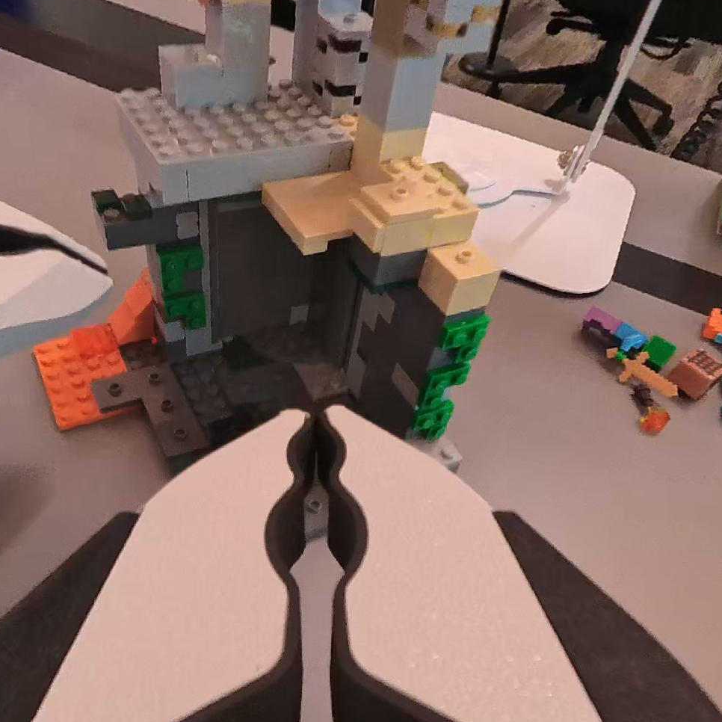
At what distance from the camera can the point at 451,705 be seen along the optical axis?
2.45 inches

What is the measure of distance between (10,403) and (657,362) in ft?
0.929

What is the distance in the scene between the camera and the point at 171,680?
6.3 centimetres

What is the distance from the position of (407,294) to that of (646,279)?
0.221 metres

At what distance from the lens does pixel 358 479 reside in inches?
4.00

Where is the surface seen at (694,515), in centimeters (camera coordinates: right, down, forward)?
(13.1, 6.3, 24.1)

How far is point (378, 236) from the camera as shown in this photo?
174 millimetres

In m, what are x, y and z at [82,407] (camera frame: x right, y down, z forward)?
(-0.108, 0.019, 0.225)

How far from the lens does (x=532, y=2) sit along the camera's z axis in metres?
3.537

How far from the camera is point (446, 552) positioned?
0.085m

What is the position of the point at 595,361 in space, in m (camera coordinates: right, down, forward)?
(0.112, 0.003, 0.303)

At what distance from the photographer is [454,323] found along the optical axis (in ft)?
0.624

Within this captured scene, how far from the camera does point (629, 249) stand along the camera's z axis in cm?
38.8

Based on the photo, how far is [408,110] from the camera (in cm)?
19.4
